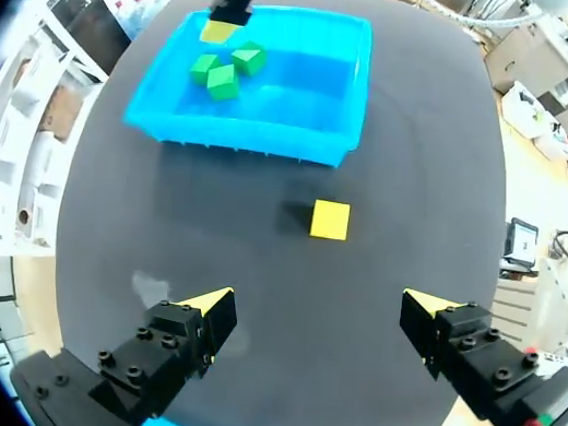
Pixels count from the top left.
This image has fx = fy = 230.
In this shot, the vertical image direction of the green cube near 223,79 with respect to the yellow cube near 330,217 is up.
In this photo, the way the yellow cube near 330,217 must go, left or right, to reach the green cube near 223,79 is left.
